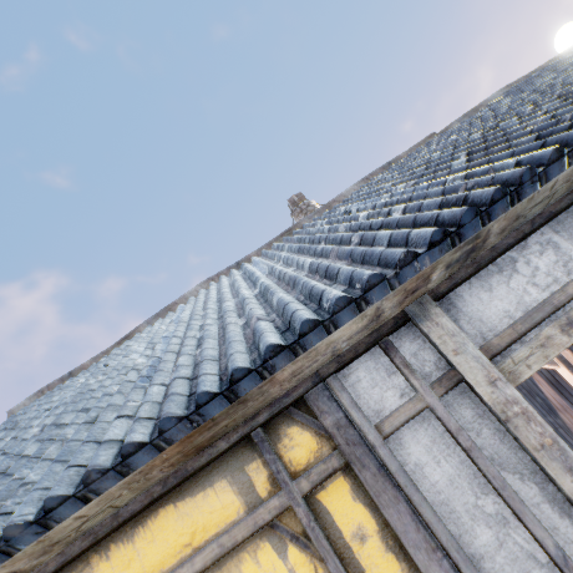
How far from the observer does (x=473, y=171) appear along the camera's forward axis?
2531mm

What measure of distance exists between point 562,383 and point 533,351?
152 inches

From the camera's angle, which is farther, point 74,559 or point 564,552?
point 74,559

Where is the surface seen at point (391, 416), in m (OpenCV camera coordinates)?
(0.59, 0.72, 2.11)

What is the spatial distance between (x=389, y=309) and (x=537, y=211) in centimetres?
109

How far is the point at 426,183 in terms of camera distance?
10.3ft

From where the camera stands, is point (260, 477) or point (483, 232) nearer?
point (483, 232)

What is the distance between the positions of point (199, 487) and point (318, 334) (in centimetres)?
117

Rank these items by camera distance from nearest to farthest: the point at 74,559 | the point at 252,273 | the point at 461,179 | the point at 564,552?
the point at 564,552, the point at 74,559, the point at 461,179, the point at 252,273

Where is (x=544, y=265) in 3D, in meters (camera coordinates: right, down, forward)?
(1.59, -0.12, 2.32)

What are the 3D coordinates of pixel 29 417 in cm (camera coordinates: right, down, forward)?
(-285, 149, 464)

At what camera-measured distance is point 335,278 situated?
231 centimetres

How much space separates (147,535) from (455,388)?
1889mm

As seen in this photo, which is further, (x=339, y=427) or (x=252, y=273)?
(x=252, y=273)

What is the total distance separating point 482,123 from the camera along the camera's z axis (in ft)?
14.4

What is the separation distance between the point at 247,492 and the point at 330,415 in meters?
0.62

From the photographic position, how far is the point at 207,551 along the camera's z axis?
2020 millimetres

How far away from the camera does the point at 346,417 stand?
2.16 meters

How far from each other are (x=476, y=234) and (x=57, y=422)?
3422mm

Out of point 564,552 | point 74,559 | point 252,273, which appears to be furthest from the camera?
point 252,273

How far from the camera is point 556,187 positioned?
6.96 feet

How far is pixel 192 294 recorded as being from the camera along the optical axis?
6.22 metres

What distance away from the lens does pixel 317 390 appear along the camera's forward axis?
7.44 ft
